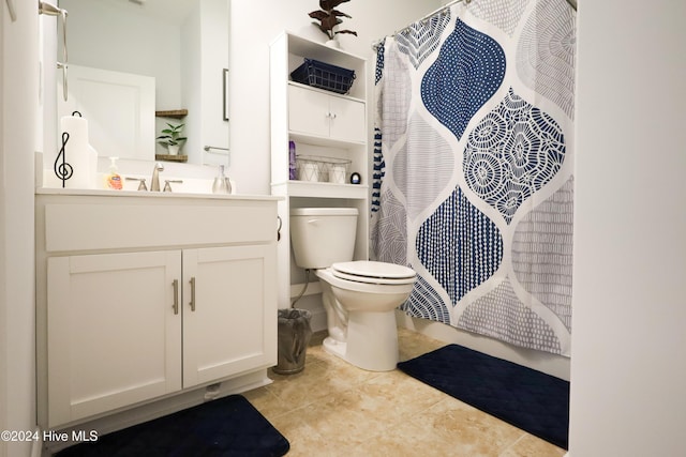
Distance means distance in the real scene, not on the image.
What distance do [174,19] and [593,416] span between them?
218cm

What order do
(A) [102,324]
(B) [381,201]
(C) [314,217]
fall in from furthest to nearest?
(B) [381,201] → (C) [314,217] → (A) [102,324]

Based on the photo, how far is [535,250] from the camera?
1610mm

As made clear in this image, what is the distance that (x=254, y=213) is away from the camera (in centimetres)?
139

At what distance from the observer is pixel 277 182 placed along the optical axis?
6.50ft

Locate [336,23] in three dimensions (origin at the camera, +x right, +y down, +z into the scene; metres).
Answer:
(-0.04, -1.27, 2.20)

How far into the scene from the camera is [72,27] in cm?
150

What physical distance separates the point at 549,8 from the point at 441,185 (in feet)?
3.02

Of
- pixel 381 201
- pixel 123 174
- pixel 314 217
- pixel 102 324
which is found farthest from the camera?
pixel 381 201

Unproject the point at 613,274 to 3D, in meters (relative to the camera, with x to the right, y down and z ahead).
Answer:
(0.54, 0.09, 0.71)

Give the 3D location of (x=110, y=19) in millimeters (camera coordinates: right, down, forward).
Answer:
(-1024, -922, 1569)

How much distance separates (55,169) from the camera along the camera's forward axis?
4.07 feet

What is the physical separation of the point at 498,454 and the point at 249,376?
96cm

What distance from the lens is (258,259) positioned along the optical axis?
1399mm

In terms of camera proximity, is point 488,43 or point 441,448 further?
point 488,43

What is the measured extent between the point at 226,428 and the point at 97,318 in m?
0.55

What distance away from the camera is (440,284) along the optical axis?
6.61ft

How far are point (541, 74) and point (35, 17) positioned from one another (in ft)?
6.11

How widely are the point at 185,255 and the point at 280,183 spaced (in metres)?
0.83

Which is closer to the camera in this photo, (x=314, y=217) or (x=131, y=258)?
(x=131, y=258)

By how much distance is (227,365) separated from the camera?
52.0 inches

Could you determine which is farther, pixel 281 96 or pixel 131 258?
pixel 281 96

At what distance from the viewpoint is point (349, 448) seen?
1.12 metres
